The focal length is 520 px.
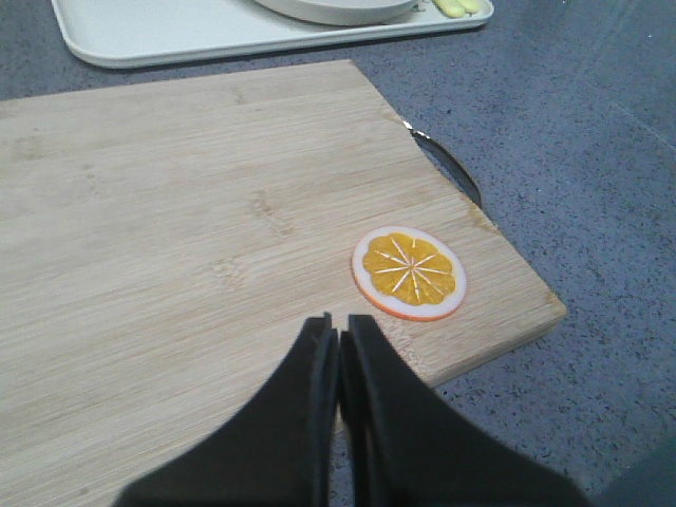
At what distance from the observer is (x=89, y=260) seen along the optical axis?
0.24 metres

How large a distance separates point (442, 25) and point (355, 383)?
43.6 cm

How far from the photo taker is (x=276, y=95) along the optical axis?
1.136ft

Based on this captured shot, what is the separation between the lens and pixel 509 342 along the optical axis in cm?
24.6

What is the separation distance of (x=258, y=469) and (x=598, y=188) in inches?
14.06

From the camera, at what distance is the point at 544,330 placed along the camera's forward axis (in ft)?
0.85

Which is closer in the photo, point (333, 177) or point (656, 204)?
point (333, 177)

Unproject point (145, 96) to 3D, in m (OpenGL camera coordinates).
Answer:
(-0.120, 0.083, -0.323)

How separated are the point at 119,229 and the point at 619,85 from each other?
1.425 ft

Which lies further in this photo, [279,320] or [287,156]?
[287,156]

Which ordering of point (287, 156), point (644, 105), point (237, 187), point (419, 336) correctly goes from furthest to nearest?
point (644, 105) → point (287, 156) → point (237, 187) → point (419, 336)

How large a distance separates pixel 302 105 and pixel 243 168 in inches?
2.97

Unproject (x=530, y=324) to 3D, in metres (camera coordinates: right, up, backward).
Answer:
(0.093, -0.046, -0.252)

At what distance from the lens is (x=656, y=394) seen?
25.7cm

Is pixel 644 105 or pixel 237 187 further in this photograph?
pixel 644 105

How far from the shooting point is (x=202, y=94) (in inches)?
13.16

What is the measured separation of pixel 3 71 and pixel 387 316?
0.30 metres

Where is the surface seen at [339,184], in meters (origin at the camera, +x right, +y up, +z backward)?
(0.000, 0.026, -0.299)

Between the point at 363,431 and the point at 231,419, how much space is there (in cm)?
2.4

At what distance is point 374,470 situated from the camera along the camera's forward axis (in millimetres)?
74

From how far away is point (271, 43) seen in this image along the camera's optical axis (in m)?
0.40

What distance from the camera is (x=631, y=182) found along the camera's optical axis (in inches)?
14.61

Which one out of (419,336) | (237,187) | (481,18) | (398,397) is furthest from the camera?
(481,18)
